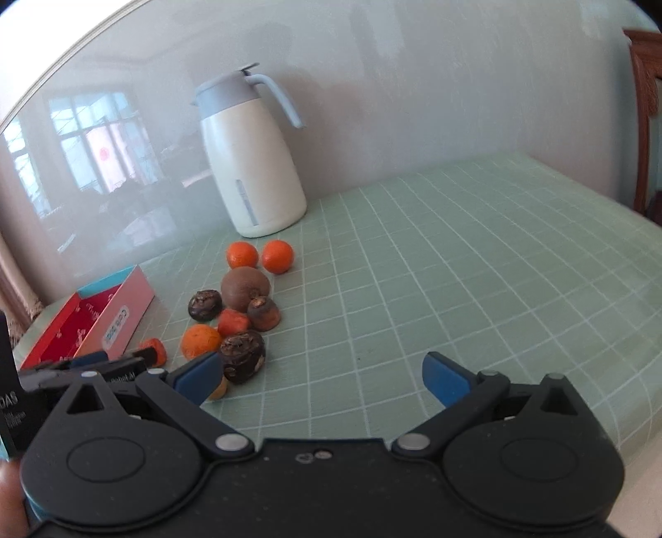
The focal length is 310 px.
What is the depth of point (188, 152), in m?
0.511
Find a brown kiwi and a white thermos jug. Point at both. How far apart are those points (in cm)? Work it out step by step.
Brown kiwi: pixel (242, 284), depth ≈ 30.0 cm
White thermos jug: pixel (253, 171), depth ≈ 42.2 cm
Difference across the image ≈ 16.6 cm
Depth difference = 42.2 - 30.0 = 12.2 cm
Total distance = √(difference across the image² + depth difference²) = √(16.6² + 12.2²) = 20.6 cm
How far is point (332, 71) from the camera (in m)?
0.450
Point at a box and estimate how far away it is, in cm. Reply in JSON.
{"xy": [102, 316], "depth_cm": 30.0}
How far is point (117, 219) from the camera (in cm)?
56.5
